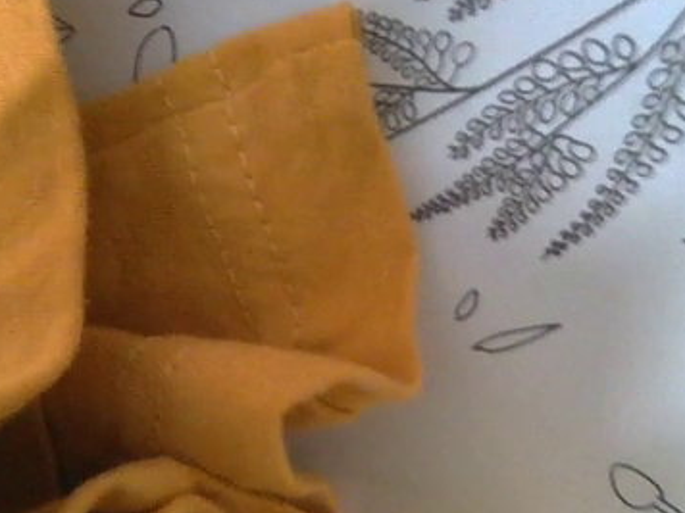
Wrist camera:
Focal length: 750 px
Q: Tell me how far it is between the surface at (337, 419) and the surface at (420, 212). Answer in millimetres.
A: 26 mm
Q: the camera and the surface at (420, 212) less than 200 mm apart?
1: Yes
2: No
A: 1
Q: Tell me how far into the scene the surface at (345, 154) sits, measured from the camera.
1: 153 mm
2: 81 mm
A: 2
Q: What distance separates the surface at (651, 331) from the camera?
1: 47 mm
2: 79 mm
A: 2
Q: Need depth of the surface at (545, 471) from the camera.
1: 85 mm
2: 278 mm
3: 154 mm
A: 1
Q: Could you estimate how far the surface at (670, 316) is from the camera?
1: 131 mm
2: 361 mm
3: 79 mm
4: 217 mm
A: 3
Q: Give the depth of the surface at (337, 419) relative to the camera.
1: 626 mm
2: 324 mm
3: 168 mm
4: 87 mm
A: 4
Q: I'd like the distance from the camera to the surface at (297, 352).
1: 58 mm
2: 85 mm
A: 2
